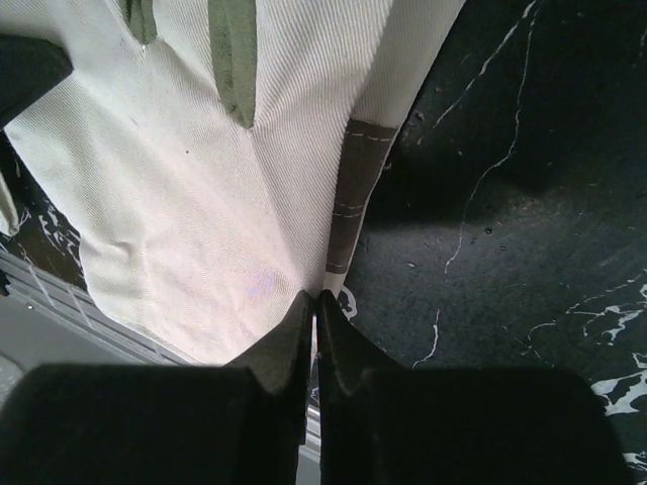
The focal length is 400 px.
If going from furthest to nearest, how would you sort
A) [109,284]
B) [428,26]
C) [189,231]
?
[109,284], [189,231], [428,26]

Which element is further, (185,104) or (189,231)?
(189,231)

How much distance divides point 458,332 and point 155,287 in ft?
0.491

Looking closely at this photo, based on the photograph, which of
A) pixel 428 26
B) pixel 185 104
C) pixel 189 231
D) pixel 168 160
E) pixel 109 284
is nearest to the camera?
pixel 428 26

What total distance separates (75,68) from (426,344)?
18.0 centimetres

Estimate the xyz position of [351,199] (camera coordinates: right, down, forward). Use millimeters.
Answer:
(9, -17, 139)

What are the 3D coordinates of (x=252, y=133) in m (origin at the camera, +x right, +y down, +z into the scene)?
(-0.021, -0.033, 0.116)

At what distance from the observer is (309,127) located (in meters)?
0.108

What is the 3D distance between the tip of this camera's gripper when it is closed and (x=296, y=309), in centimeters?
3.1

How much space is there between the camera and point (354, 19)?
89 millimetres

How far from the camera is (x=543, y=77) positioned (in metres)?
0.102

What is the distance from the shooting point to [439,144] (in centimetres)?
12.6

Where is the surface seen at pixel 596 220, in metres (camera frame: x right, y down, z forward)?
(0.083, -0.008, 0.119)

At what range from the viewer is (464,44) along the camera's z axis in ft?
0.346

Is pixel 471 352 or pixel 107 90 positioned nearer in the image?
pixel 107 90

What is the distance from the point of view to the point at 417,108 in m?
0.121

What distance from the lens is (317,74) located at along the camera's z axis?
0.098 metres

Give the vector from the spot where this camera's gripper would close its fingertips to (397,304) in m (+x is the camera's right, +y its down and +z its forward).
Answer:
(0.036, 0.007, 0.031)

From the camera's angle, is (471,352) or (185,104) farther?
(471,352)

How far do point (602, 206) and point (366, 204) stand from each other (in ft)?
0.243

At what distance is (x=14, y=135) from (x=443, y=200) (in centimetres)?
17.3

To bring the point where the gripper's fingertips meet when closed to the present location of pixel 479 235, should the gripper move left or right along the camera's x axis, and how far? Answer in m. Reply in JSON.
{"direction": "right", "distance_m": 0.057}

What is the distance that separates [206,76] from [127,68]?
0.106ft

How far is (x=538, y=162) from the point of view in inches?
4.56

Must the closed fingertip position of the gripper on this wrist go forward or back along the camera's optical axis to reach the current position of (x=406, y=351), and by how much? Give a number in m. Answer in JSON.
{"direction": "forward", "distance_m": 0.050}

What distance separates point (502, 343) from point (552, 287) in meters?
0.038

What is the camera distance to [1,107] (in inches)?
5.00
